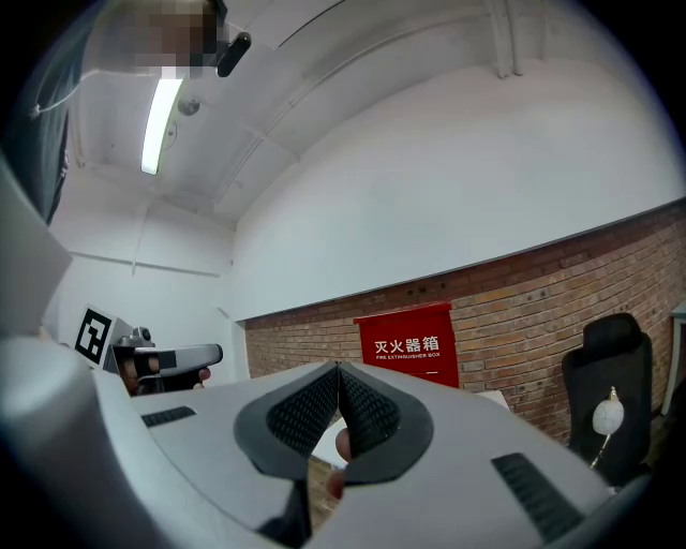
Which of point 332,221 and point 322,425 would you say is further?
point 332,221

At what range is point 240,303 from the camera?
1929mm

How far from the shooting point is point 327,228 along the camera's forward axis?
1209mm

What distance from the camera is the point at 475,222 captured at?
65.9 centimetres

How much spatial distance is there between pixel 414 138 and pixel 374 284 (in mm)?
1064

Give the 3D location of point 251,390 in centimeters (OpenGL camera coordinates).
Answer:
(-4.6, -5.8, -6.6)

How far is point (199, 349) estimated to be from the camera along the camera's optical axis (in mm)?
142

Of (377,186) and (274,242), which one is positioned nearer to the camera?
(377,186)

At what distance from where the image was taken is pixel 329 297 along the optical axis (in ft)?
3.66

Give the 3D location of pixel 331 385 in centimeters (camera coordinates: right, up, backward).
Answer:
(-0.8, -7.5, -9.9)

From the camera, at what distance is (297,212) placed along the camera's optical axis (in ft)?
4.80

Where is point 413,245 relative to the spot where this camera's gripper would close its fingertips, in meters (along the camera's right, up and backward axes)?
(0.391, 0.224, -0.728)

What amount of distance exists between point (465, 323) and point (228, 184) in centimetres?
282.5

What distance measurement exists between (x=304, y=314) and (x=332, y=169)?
131.7 centimetres

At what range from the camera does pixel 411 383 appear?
8.0 cm

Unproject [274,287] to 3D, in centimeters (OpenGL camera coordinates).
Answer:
(-65.7, -11.2, -150.0)

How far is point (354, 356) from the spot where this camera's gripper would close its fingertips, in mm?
1119

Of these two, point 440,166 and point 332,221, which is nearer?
point 440,166

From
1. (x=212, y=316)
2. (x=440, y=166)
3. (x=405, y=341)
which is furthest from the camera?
(x=212, y=316)

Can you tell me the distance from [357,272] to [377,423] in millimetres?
956

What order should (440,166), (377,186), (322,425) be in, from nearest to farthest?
(322,425) → (440,166) → (377,186)

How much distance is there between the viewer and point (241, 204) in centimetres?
212.7

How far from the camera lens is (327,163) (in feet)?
4.39

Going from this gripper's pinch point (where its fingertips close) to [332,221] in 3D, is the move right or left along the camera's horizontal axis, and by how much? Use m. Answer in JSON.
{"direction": "left", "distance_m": 0.068}

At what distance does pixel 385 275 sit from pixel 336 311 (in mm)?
516

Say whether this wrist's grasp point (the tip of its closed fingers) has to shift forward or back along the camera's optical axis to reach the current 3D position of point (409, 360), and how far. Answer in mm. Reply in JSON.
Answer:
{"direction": "forward", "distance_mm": 377}

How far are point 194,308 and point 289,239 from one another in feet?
5.48
